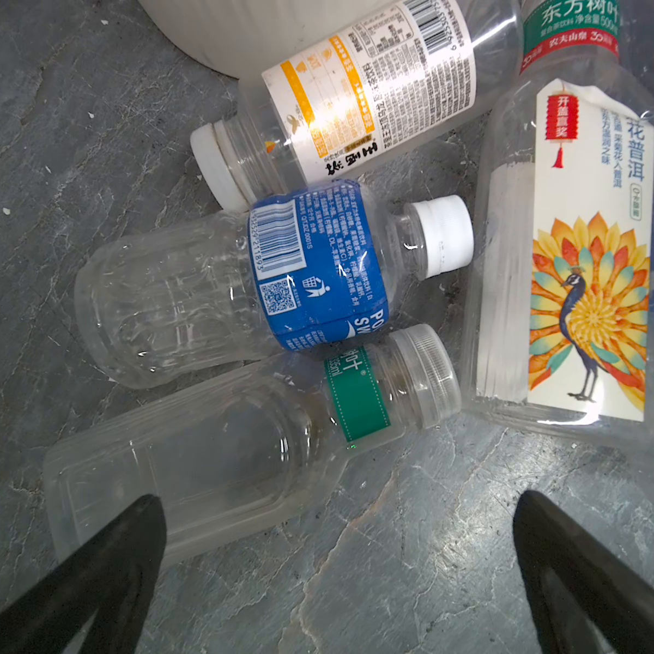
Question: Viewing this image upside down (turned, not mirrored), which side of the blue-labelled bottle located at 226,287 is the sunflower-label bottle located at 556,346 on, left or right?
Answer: left

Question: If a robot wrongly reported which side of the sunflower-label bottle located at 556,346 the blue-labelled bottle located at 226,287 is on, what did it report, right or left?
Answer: right

